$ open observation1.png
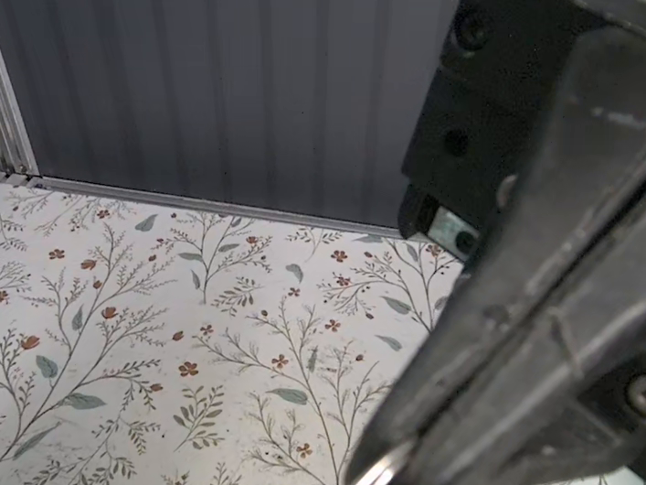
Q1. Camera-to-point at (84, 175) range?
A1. Roughly 31.1 inches from the viewpoint.

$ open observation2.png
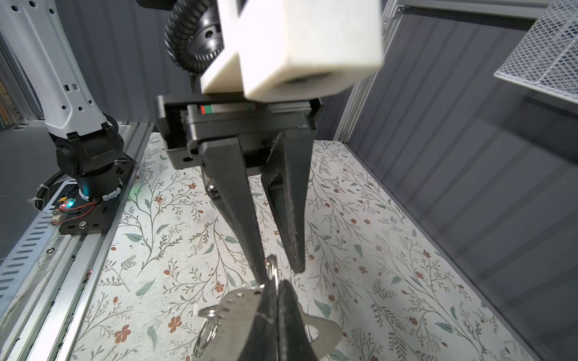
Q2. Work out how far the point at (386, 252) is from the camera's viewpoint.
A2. It's about 18.5 inches away.

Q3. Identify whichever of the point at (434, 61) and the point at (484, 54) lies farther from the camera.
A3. The point at (434, 61).

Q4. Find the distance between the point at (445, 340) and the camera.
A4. 13.9 inches from the camera.

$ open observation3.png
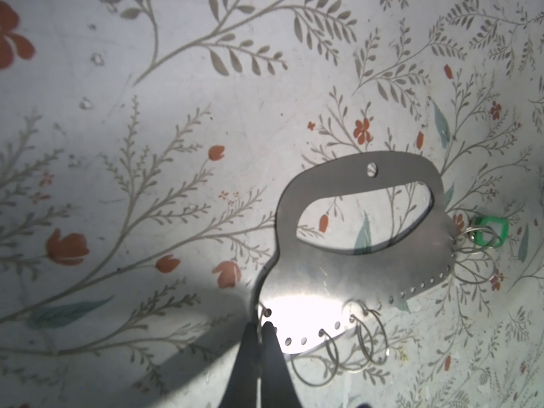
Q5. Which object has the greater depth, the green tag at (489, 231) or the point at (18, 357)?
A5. That's the green tag at (489, 231).

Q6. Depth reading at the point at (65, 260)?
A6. Its depth is about 2.8 inches.

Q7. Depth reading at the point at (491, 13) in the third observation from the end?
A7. It's roughly 4.9 inches from the lens.

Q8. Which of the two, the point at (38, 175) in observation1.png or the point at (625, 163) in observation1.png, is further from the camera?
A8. The point at (38, 175) in observation1.png is the farther one.

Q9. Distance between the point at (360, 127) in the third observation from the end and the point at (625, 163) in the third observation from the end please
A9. ~23.4 inches

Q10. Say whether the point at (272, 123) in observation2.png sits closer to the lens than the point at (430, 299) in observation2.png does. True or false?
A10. True

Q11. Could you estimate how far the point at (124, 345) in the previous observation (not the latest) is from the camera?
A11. Its depth is about 10.5 inches.

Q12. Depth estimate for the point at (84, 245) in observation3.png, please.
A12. Approximately 2.9 inches.

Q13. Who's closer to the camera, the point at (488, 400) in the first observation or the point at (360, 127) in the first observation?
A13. The point at (488, 400) in the first observation, by the look of it.

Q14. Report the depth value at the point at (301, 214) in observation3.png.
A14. The camera is 4.4 inches from the point at (301, 214) in observation3.png.

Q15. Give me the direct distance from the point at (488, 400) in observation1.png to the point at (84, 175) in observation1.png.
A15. Somewhere around 31.4 inches.

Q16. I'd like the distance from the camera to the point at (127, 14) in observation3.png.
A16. Roughly 2.9 inches from the viewpoint.

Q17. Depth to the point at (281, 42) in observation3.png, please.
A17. Approximately 4.0 inches.

